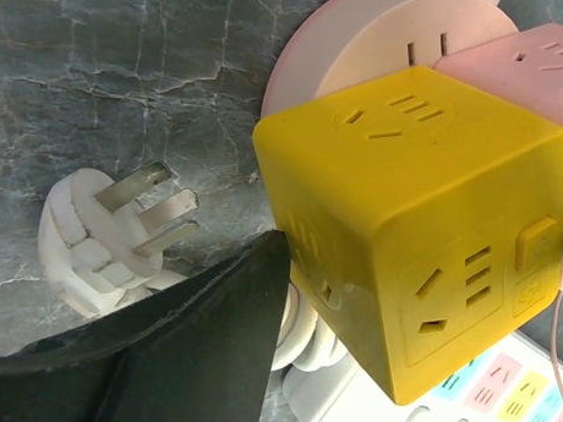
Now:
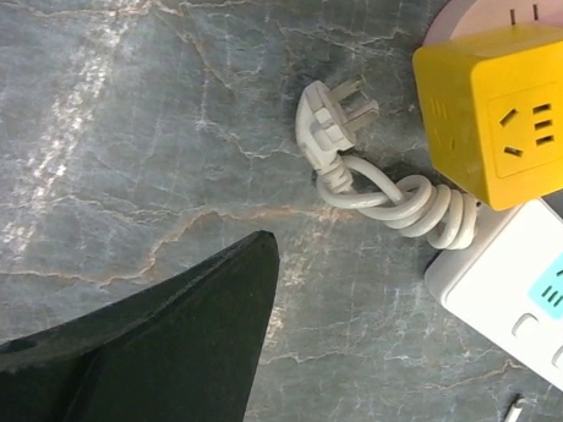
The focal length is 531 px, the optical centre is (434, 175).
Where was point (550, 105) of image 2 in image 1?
[489, 248]
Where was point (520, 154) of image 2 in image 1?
[442, 326]
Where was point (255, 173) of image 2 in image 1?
out of view
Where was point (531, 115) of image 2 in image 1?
[463, 269]
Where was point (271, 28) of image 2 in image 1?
out of view
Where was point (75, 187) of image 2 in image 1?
out of view
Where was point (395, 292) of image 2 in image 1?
hidden
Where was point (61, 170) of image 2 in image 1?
out of view
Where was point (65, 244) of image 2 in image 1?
out of view
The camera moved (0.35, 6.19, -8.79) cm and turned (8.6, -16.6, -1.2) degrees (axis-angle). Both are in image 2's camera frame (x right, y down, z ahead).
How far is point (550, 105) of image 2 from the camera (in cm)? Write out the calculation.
In image 1: (489, 248)
Lens distortion: small
Corrected for the turn = (489, 248) rotated by (-8.6, 16.6, 1.2) degrees = (657, 344)
Shift in y = 344 - 105 = 239 px
Pixels from centre = 344 - 175 = 169 px
Depth = (focal length * move down - pixels from centre * move ahead) / shift = (531 * 6.19 - 169 * (-8.79)) / 239 = (3286.89 - (-1485.51)) / 239 = 4772.4 / 239 = 20.0 cm
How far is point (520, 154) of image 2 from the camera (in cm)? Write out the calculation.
In image 1: (442, 326)
Lens distortion: small
Corrected for the turn = (442, 326) rotated by (-8.6, 16.6, 1.2) degrees = (602, 429)
Shift in y = 429 - 154 = 275 px
Pixels from centre = 429 - 175 = 254 px
Depth = (focal length * move down - pixels from centre * move ahead) / shift = (531 * 6.19 - 254 * (-8.79)) / 275 = (3286.89 - (-2232.66)) / 275 = 5519.55 / 275 = 20.1 cm
